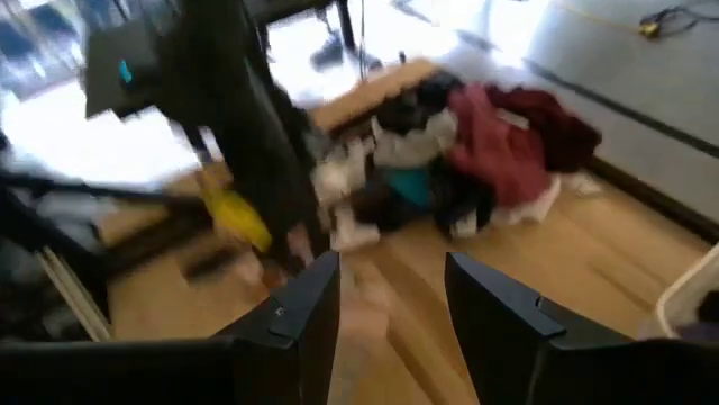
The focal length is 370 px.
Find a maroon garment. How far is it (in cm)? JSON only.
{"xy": [495, 153], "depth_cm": 48.2}
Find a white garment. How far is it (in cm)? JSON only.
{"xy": [402, 152], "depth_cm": 54.5}
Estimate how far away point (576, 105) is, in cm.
194.5
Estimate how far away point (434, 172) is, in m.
0.520
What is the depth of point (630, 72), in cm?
203.2
